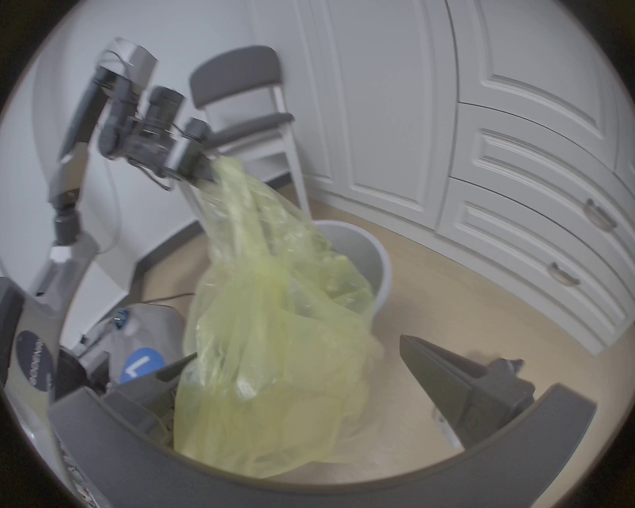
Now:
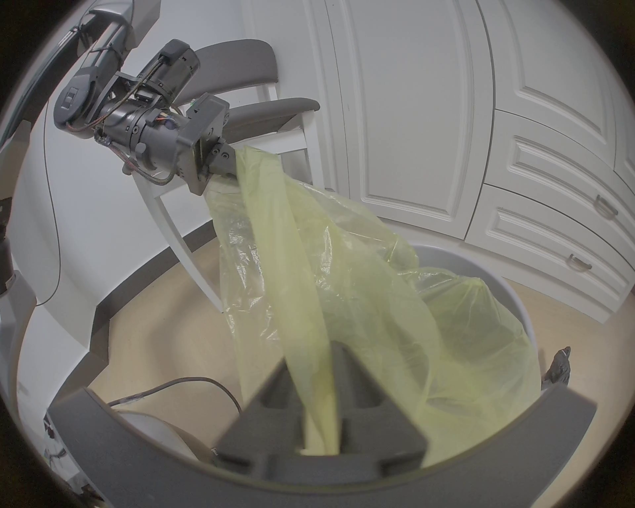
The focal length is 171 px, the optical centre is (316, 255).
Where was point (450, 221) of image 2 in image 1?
[422, 211]
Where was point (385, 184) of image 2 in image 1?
[367, 175]
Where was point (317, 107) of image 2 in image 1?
[291, 119]
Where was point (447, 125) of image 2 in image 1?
[414, 122]
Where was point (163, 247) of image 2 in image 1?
[193, 220]
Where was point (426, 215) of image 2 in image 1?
[401, 204]
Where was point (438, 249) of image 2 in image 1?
[348, 228]
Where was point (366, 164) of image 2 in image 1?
[352, 157]
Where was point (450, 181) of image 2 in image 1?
[419, 173]
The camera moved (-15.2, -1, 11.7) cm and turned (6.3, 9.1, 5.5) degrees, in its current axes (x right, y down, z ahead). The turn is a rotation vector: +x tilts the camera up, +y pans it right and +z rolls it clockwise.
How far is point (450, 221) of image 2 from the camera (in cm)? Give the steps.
Match in image 1: (422, 211)
Lens distortion: too large to triangulate
Depth by eye ≈ 41.3 cm
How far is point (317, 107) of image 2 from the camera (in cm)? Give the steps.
Match in image 1: (291, 119)
Lens distortion: too large to triangulate
Depth by eye ≈ 25.6 cm
